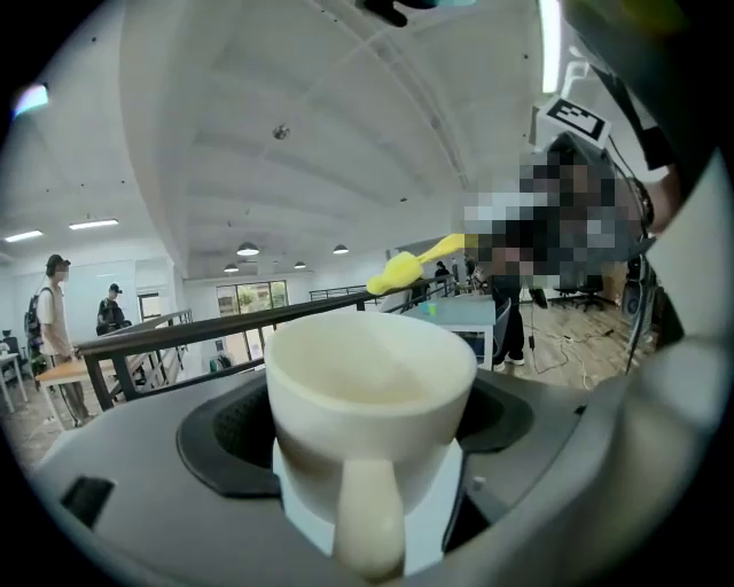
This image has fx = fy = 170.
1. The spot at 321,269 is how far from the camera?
732 cm
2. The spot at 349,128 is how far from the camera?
227 cm
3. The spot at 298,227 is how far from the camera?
578 cm
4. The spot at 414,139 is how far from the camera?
257 cm
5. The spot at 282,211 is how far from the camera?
453 cm
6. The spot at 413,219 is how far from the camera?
523 cm
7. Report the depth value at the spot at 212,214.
352 cm
